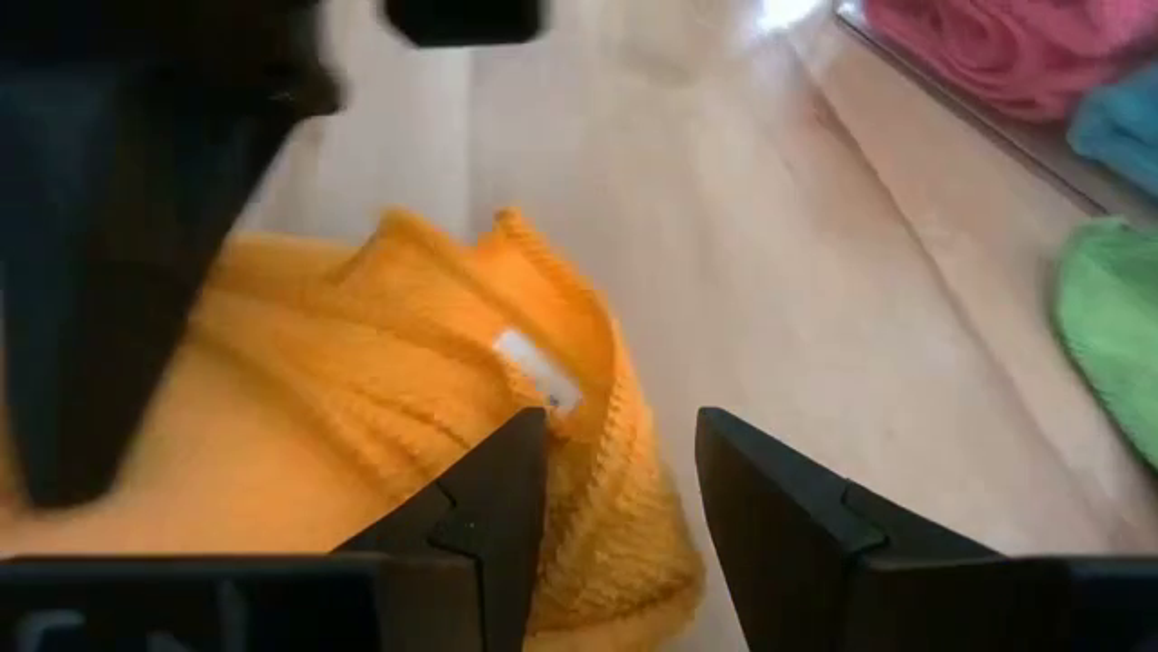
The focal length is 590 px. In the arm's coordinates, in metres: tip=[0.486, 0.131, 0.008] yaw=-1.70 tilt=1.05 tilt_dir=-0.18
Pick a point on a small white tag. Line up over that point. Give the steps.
Small white tag: pixel (540, 379)
Spot straight below the gripper: (628, 432)
Gap right in the image: about -0.017 m
Gap up in the image: about 0.014 m
Image right, in the arm's axes = (cos(yaw), sin(yaw)) = (cos(-1.70), sin(-1.70)) = (-0.129, -0.992)
Image up, in the arm's axes = (-sin(yaw), cos(yaw)) = (0.992, -0.129)
Move = gap right * image right + gap up * image up = -0.017 * (-0.129, -0.992) + 0.014 * (0.992, -0.129) = (0.016, 0.015) m
Target = tip + move = (0.486, 0.131) + (0.016, 0.015) = (0.502, 0.146) m
Distance to move = sqrt(0.016^2 + 0.015^2) = 0.022 m
Lined up already (within 0.02 m)? 0.022 >= 0.02, so no
